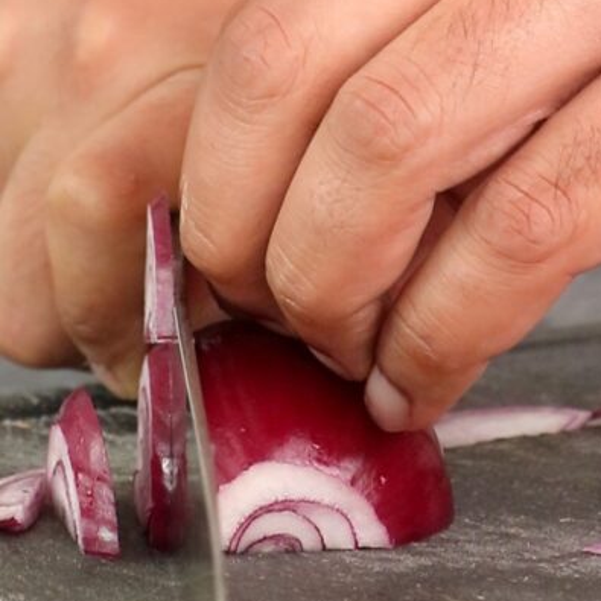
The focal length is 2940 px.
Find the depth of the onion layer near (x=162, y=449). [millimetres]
553 mm
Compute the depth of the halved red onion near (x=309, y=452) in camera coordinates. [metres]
0.559 m
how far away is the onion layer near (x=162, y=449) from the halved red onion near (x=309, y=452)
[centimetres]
2.8 cm
